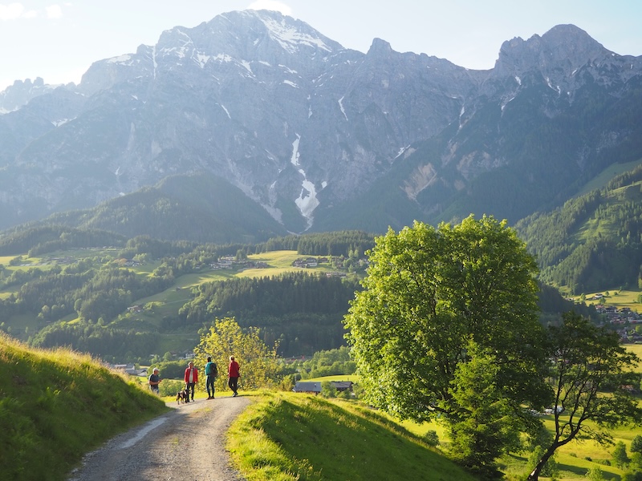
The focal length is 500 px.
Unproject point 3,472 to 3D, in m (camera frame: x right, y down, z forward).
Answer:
(-10.57, 7.74, 16.73)

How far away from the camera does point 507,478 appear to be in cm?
4422

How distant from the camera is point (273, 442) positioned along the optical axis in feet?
77.0

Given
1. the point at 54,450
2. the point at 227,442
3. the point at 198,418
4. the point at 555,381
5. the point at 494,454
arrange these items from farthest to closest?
the point at 555,381 > the point at 494,454 > the point at 198,418 > the point at 227,442 > the point at 54,450

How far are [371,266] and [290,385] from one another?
996 inches

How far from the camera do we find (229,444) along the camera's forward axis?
23.7m

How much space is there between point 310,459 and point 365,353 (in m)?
21.3

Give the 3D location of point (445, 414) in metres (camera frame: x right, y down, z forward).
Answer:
(10.34, 14.40, 41.66)

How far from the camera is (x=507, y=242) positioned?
43.2 metres

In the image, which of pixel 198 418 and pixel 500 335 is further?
pixel 500 335

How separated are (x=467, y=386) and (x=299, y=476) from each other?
18.9m

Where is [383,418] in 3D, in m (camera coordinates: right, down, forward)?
(5.72, 16.36, 46.25)

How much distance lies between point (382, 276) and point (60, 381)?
28142mm

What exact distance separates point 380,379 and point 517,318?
1226 cm

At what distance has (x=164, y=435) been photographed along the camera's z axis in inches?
1009

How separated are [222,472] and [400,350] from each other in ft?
78.2

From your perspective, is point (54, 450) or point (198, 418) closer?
point (54, 450)

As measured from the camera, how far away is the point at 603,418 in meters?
41.3

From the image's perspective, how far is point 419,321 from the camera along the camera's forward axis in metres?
42.2

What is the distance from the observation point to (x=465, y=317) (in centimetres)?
4212

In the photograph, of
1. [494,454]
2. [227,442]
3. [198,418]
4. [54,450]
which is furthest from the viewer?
[494,454]

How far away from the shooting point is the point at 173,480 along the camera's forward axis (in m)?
18.6

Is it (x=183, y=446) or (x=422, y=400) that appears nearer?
(x=183, y=446)
